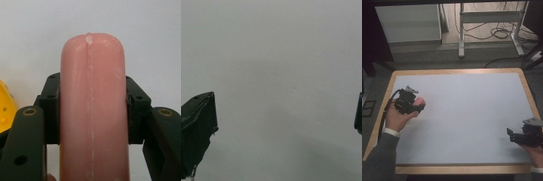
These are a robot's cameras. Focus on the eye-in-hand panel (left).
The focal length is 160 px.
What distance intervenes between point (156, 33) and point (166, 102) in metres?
0.109

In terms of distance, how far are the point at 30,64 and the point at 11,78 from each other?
0.032 meters

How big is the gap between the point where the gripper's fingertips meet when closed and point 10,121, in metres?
0.119

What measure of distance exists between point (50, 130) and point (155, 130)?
0.155 feet

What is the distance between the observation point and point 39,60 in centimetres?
23.2

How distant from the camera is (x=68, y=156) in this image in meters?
0.073

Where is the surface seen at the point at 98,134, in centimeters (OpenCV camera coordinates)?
(0.3, 1.9, 7.2)

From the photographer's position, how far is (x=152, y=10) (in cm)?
27.3

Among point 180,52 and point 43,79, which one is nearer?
point 43,79

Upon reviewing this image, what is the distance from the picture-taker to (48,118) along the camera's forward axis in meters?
0.078

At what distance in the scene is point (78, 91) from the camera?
75 millimetres

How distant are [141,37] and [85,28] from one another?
86mm

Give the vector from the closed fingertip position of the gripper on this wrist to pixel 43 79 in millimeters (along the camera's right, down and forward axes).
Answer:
(-62, -11, 115)

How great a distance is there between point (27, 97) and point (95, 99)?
16.3 cm

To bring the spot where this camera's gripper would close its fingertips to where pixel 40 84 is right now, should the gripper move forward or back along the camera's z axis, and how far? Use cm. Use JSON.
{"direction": "forward", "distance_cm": 11.3}

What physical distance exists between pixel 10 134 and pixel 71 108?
0.028 meters

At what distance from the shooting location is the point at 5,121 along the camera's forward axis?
17.8 centimetres

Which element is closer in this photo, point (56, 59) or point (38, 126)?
point (38, 126)

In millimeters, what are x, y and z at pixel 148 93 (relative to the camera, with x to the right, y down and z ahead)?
(77, 4, 226)

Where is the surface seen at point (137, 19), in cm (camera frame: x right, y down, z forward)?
(7.4, -11.4, 26.6)

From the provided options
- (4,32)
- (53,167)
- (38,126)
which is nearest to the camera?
(38,126)

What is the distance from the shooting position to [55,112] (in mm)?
77

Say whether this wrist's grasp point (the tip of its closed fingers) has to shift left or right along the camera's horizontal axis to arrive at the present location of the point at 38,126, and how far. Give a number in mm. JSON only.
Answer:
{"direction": "left", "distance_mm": 17}

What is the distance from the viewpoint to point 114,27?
0.849 feet

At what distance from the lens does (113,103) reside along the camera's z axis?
7.6cm

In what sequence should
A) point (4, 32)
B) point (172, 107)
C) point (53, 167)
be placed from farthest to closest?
point (4, 32) > point (172, 107) > point (53, 167)

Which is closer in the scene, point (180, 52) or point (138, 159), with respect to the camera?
point (138, 159)
